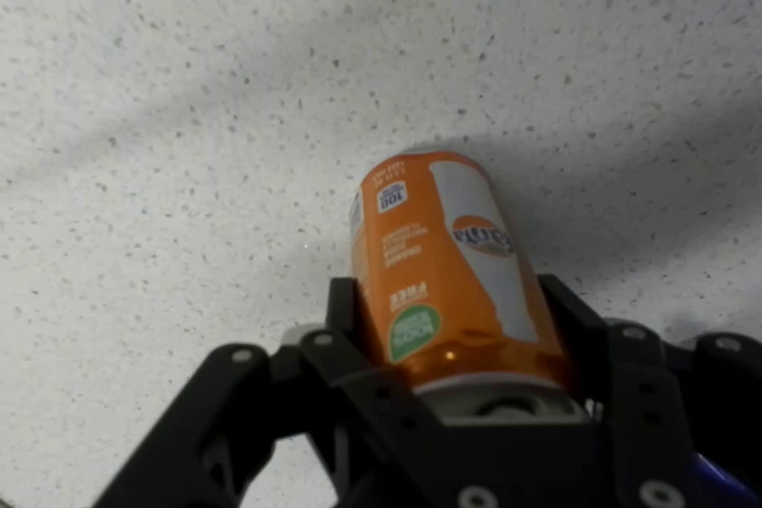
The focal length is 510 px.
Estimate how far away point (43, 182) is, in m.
0.200
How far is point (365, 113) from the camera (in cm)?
19.0
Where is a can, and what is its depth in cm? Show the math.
Position in the image: (436, 254)
Endpoints: (365, 336), (532, 269)
Span in the image = sqrt((532 - 365)^2 + (336 - 269)^2) = 180 px
Real span: about 5.1 cm
Depth = focal length * real span / span in the image = 510 * 5.1 / 180 = 14.4 cm
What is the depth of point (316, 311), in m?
0.239
